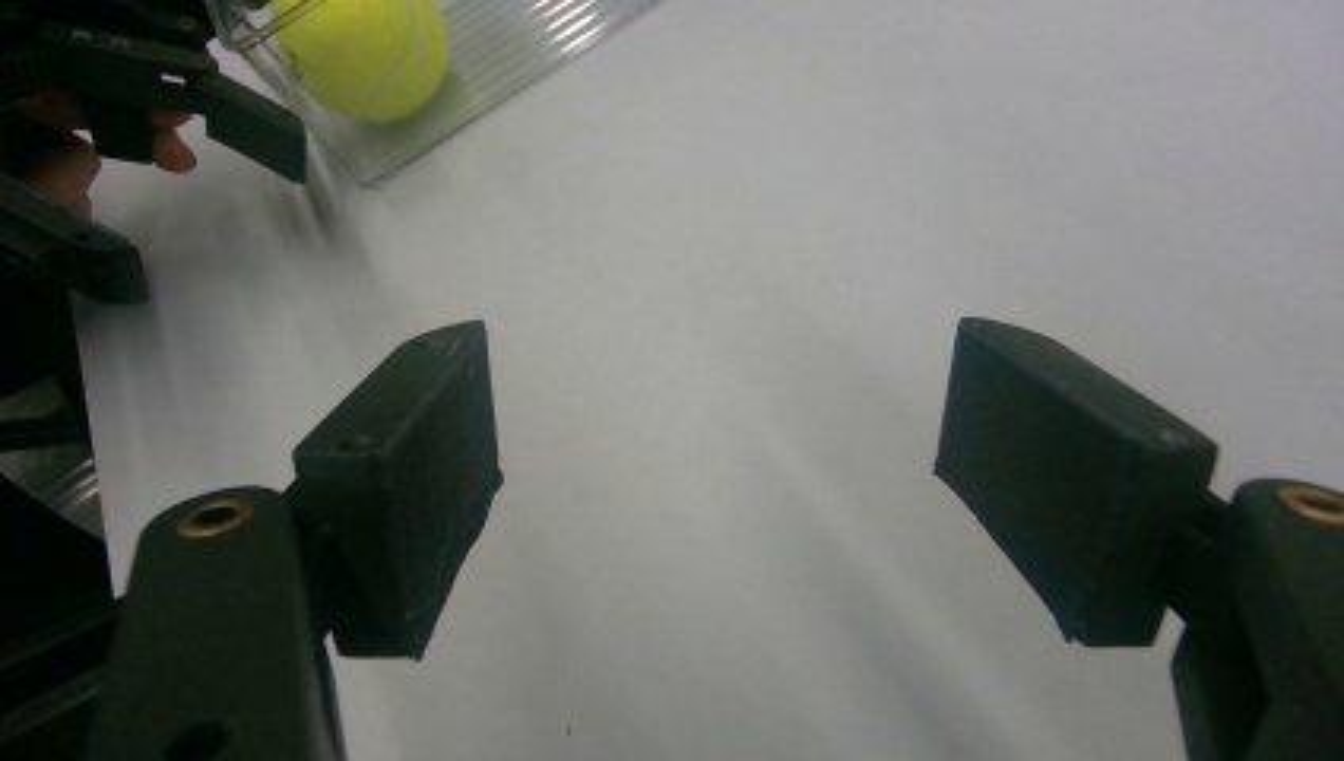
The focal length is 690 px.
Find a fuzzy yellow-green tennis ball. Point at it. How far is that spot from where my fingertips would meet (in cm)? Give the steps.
Where the fingertips would meet: pixel (725, 420), depth ≈ 11.2 cm
Fuzzy yellow-green tennis ball: pixel (362, 45), depth ≈ 26.8 cm
Forward = object depth − fingertip depth = 26.8 − 11.2 = 15.6 cm
Right of the fingertips ≈ -12.9 cm
Down from the fingertips ≈ -13.7 cm
Straight-line distance = √(forward² + right² + down²) = √(15.6² + (-12.9)² + (-13.7)²) = 24.4 cm
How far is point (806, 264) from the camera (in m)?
0.22
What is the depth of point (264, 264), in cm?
29.5
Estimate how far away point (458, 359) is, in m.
0.09
